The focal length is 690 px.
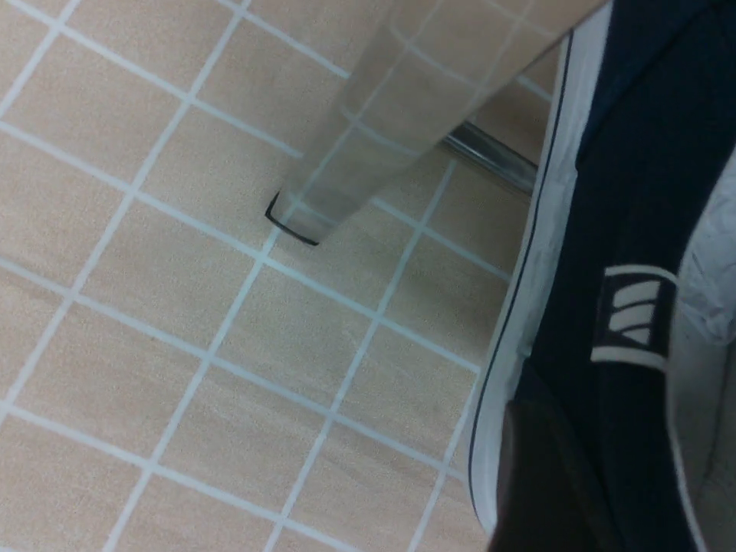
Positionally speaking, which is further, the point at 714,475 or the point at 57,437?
the point at 57,437

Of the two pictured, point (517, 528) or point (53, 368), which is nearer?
point (517, 528)

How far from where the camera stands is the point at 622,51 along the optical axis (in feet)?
0.533

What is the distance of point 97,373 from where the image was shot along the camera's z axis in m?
0.227

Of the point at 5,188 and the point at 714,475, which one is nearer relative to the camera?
the point at 714,475

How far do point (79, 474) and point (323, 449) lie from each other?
7.9cm

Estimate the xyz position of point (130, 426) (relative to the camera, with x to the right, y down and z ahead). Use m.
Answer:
(-0.077, 0.049, 0.228)

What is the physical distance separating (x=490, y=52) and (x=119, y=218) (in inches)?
6.79

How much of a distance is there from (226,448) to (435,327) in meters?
0.088

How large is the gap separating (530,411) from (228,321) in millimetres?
153

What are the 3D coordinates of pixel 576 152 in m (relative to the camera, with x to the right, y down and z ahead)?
(0.050, -0.030, 0.167)

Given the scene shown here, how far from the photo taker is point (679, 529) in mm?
119

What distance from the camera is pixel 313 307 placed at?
0.250 meters

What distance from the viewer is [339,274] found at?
255mm

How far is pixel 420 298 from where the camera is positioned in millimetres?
263

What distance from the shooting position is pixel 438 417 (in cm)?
25.9

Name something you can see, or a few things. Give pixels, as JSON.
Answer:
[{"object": "shelf leg", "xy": [369, 137]}]

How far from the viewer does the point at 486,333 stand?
0.882ft
